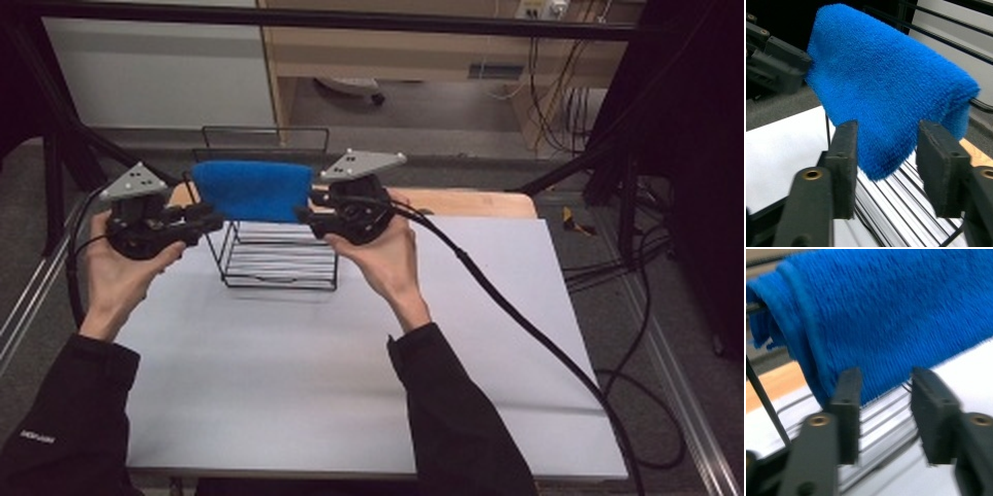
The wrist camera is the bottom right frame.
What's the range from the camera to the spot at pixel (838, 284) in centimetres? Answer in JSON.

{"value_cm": 11.4}

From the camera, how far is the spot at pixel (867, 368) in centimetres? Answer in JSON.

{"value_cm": 12.0}

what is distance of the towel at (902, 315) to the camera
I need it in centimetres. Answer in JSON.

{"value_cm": 13.4}

